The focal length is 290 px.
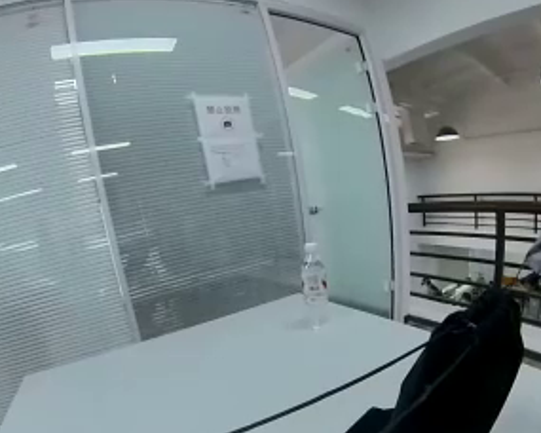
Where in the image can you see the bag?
(441, 397)

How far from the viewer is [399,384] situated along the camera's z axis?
46.0 cm

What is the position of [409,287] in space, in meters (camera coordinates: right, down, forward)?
(1.151, 0.524, 2.304)

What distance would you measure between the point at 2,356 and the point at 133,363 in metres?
0.858

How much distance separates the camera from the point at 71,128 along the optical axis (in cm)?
110.5

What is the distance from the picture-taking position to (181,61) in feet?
4.697

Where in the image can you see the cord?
[336, 390]

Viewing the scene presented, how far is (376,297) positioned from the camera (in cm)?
235.1

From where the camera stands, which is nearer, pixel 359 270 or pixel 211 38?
pixel 211 38

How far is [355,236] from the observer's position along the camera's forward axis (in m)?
2.381

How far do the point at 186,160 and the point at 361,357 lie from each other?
1.177m

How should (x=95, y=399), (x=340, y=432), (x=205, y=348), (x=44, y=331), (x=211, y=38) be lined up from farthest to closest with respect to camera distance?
(x=211, y=38) → (x=44, y=331) → (x=205, y=348) → (x=95, y=399) → (x=340, y=432)

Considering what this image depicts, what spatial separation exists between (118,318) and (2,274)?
0.570 meters

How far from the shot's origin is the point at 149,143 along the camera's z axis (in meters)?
1.302

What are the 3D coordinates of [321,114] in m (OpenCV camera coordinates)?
(0.368, -0.716, 2.125)

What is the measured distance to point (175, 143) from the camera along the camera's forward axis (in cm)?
137.7

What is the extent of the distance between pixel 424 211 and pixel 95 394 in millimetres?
2537

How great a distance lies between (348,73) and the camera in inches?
90.56

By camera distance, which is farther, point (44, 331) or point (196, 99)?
point (196, 99)
